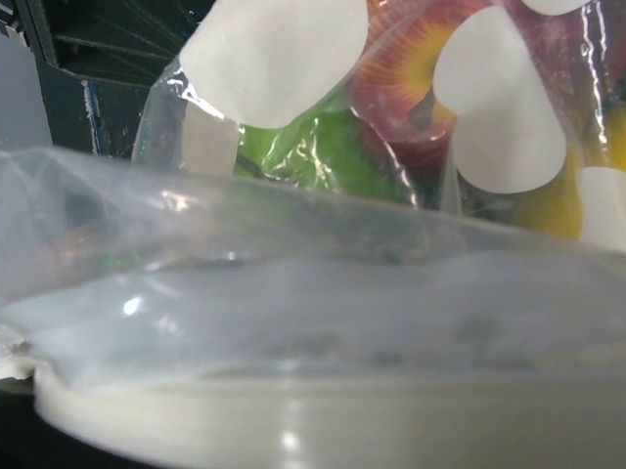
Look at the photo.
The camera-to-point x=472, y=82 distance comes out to 14.6 cm.
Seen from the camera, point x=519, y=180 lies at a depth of 14.4 cm.
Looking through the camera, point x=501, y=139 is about 14.5 cm away.
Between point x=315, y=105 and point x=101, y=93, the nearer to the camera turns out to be point x=315, y=105.
